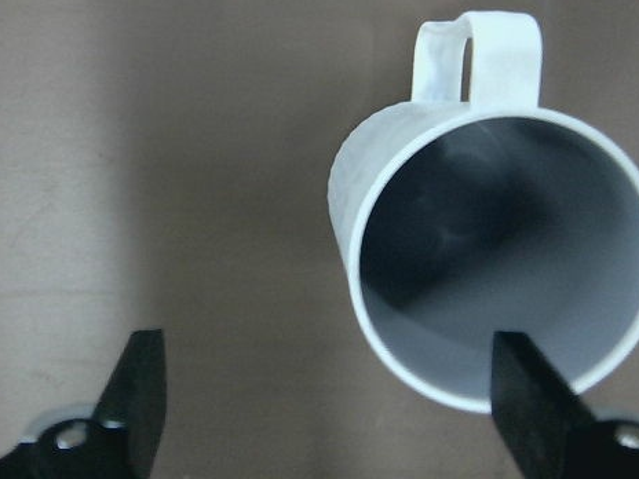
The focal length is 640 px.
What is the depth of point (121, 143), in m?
0.256
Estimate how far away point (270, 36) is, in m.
0.248
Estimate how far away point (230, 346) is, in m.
0.269
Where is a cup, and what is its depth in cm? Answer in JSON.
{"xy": [488, 214], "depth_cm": 25.2}
